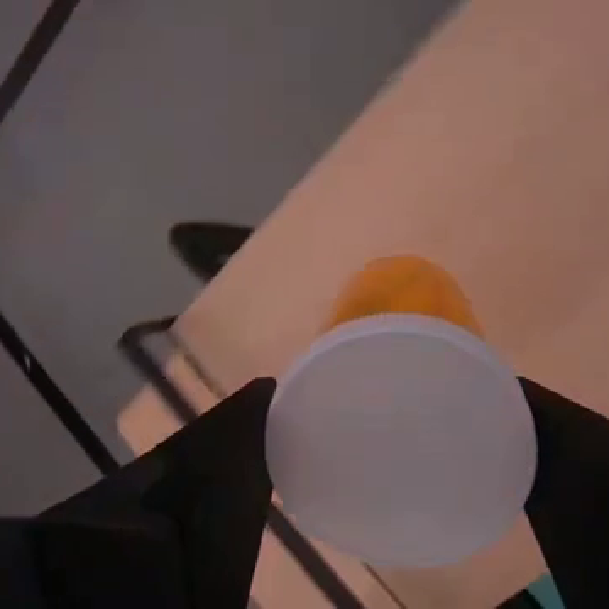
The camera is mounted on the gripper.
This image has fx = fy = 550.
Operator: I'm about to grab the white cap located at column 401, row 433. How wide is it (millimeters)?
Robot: 43 millimeters
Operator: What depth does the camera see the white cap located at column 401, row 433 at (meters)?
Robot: 0.088 meters
